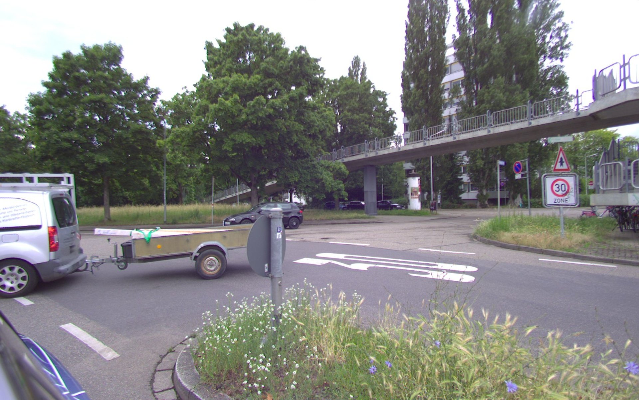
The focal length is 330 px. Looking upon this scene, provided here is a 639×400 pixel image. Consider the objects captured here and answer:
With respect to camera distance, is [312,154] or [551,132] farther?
[312,154]

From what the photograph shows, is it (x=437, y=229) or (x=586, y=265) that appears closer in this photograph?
(x=586, y=265)

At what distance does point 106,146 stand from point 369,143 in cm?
2285

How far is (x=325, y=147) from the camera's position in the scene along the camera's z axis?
138ft

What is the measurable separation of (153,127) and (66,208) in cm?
2169

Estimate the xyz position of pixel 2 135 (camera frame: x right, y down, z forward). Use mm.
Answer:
(-22770, -4498, 24208)

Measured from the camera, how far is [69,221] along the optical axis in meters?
5.65

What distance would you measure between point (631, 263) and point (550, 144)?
42558mm

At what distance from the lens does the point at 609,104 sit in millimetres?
9891

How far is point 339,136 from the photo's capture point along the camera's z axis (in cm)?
4048

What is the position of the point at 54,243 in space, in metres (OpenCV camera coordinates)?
(-4.25, 0.71, 5.42)

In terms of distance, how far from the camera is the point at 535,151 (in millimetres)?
42077

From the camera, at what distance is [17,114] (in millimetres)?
28547

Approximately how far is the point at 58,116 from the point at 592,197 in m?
27.1

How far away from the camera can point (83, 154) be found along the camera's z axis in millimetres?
22060

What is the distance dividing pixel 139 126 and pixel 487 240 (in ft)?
67.4

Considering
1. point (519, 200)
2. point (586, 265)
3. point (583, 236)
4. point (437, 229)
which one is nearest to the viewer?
point (586, 265)

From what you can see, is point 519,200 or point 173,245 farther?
point 519,200

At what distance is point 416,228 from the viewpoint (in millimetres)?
17188

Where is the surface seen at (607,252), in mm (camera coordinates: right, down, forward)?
(7310, 1293, 8274)

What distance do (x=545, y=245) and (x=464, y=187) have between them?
51.3 m

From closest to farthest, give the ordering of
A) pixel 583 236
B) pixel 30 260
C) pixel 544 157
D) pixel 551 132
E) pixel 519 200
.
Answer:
1. pixel 30 260
2. pixel 583 236
3. pixel 551 132
4. pixel 544 157
5. pixel 519 200

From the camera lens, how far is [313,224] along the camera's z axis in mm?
22716
